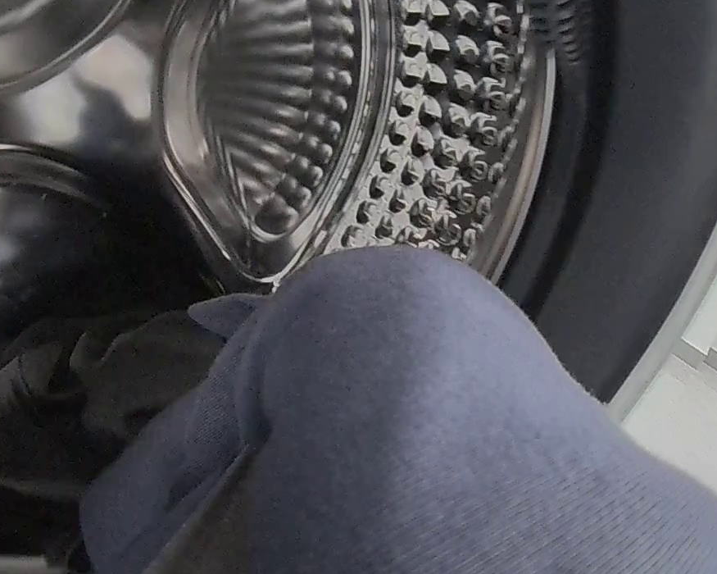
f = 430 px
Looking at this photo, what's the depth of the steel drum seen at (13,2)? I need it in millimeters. 155 millimeters.
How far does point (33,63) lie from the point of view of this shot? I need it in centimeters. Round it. 18 centimeters.
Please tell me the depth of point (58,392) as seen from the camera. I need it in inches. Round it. 7 inches.
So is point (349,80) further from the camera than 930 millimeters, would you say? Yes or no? No.
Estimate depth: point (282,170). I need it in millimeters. 372 millimeters.
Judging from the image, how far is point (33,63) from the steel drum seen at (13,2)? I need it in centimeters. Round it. 4 centimeters.
